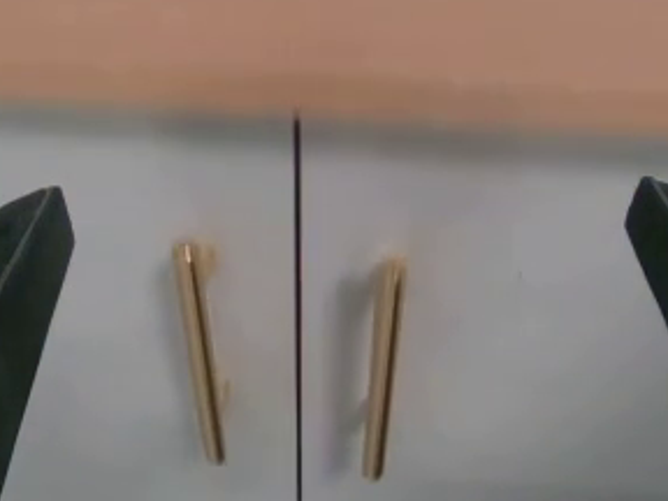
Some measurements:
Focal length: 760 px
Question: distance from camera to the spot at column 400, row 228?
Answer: The distance from the camera to the spot at column 400, row 228 is 31 cm.

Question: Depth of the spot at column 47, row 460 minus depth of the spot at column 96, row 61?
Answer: Relative to the camera, the spot at column 47, row 460 is deeper than the spot at column 96, row 61 by 21 cm.

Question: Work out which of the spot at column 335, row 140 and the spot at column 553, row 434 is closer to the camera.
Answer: Of the spot at column 553, row 434 and the spot at column 335, row 140, the one nearer the lens is the spot at column 335, row 140.

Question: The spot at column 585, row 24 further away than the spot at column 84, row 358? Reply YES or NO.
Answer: NO

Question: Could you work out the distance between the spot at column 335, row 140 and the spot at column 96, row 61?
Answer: The segment joining the spot at column 335, row 140 and the spot at column 96, row 61 has a length of 9 cm.

